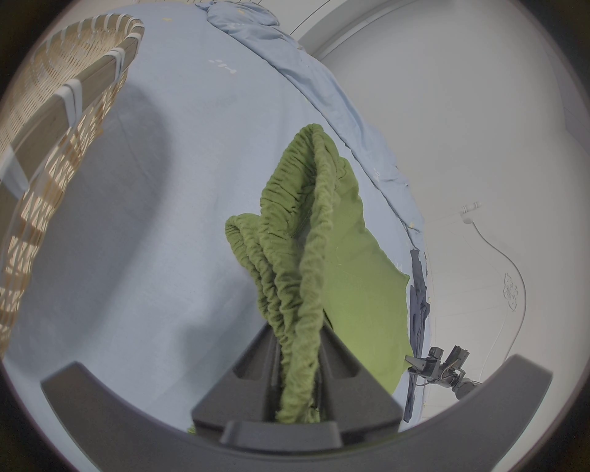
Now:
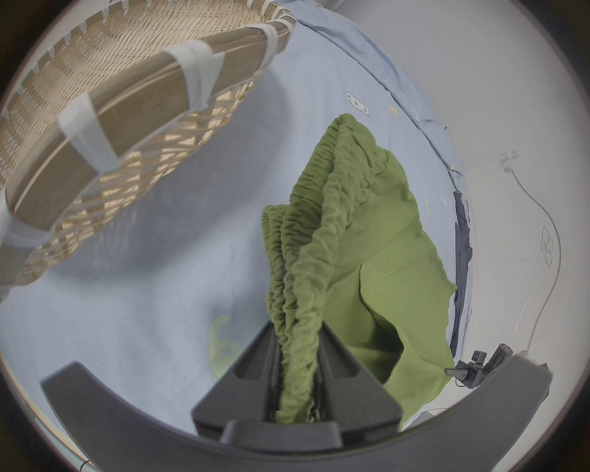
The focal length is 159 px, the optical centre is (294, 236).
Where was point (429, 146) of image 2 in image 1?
[387, 207]
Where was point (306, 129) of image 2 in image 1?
[178, 225]
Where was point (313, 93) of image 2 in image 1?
[221, 158]
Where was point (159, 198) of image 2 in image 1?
moved
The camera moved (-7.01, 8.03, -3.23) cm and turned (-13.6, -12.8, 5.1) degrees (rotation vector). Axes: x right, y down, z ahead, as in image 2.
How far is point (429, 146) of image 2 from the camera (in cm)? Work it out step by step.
Match in image 1: (387, 207)
Lens distortion: too large to triangulate
Depth by eye ≈ 40.3 cm
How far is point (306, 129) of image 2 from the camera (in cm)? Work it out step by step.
Match in image 1: (178, 225)
Lens distortion: too large to triangulate
Depth by eye ≈ 13.9 cm
